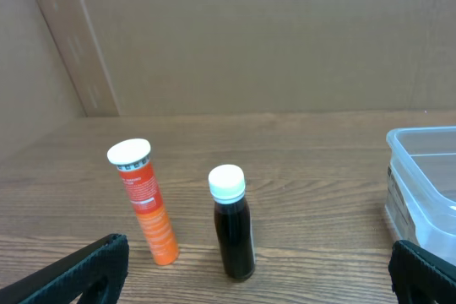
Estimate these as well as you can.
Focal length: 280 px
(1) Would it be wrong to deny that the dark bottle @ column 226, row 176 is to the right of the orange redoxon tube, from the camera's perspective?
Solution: yes
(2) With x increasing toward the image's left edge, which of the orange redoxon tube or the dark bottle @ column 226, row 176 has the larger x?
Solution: the orange redoxon tube
